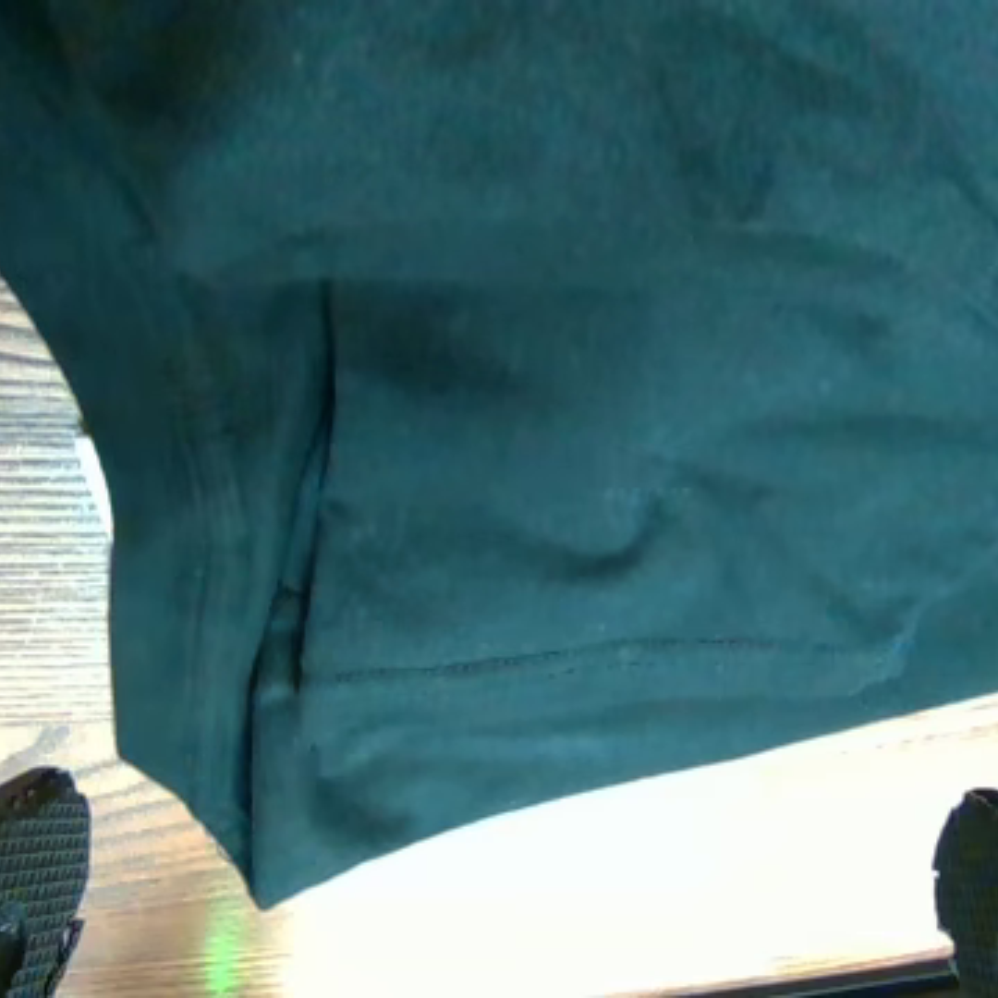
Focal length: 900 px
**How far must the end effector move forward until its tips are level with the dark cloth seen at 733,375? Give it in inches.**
4.0 in.

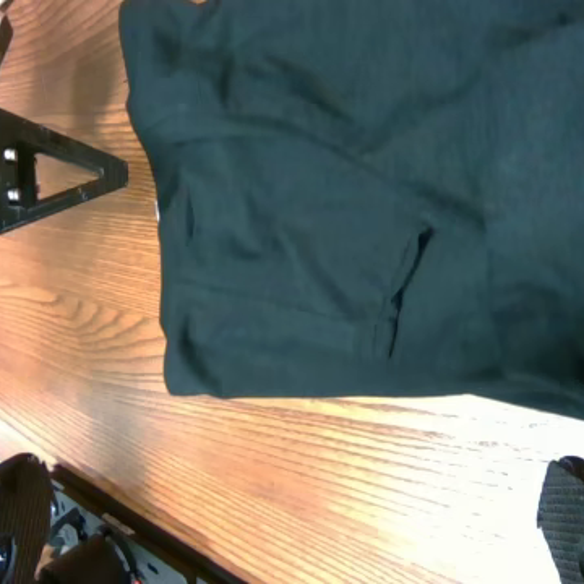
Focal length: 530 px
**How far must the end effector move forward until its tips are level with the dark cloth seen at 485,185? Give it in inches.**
6.4 in.

